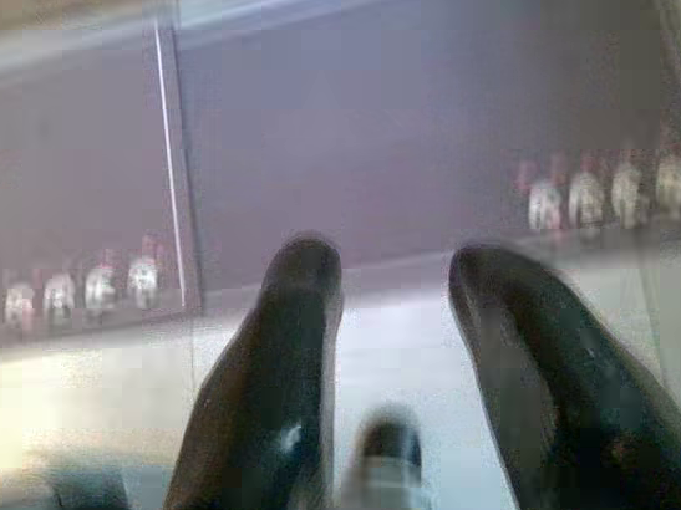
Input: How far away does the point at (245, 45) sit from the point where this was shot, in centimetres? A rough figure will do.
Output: 71 cm
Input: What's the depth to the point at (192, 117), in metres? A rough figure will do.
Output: 0.70 m
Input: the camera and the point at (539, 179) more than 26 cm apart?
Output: yep
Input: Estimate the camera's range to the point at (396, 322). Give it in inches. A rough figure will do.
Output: 25 in
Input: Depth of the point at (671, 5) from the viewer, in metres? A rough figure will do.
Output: 0.64 m
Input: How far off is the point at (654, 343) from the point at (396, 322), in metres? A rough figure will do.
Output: 0.31 m
